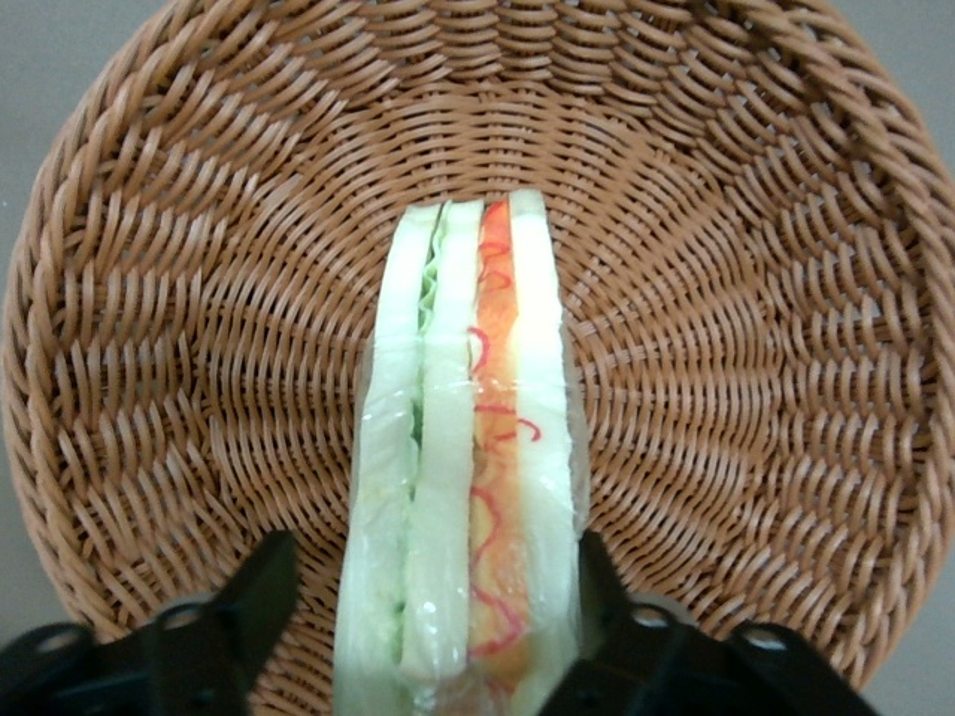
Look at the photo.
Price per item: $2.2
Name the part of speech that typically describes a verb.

Adverb

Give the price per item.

$2.2

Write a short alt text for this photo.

A wrapped sandwich is held between two black gripper fingers over a round wicker basket.

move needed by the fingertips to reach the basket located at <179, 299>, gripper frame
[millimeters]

left by 94 mm, then up by 68 mm, then forward by 53 mm

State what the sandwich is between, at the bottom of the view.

Two black gripper fingers

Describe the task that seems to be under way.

A gripper seems to be placing a wrapped sandwich into a basket or picking it up from there.

